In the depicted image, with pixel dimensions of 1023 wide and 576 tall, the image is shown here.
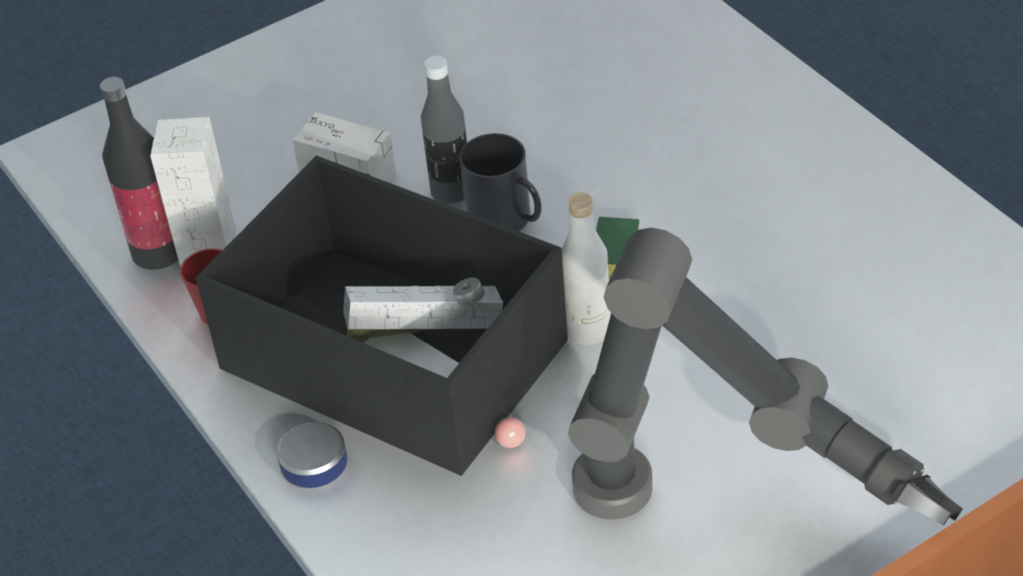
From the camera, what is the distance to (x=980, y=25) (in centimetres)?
414.0

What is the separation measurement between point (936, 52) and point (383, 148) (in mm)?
1784

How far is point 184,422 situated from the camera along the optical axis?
3492 millimetres

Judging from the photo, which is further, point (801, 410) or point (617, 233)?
point (617, 233)

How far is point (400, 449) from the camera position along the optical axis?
7.877 ft

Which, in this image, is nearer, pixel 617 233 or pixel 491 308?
pixel 491 308

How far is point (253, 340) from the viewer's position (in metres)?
2.42

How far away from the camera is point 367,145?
2.70 metres

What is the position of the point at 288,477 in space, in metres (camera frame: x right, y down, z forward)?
(-0.276, 0.234, 2.362)

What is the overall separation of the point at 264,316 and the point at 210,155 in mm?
289

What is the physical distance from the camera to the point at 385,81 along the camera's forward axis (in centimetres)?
291.6

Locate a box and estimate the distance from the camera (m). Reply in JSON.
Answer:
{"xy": [192, 185], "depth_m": 2.541}

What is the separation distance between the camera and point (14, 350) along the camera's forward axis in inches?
143.73

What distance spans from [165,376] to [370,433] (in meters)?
0.30

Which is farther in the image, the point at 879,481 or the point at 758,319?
the point at 758,319

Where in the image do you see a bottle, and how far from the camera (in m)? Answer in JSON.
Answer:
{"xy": [443, 134], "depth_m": 2.621}

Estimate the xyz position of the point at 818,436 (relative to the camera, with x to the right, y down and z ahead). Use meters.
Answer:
(0.350, 0.170, 2.186)

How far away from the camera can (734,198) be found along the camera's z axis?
105.55 inches

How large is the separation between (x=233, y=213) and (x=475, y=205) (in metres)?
0.36
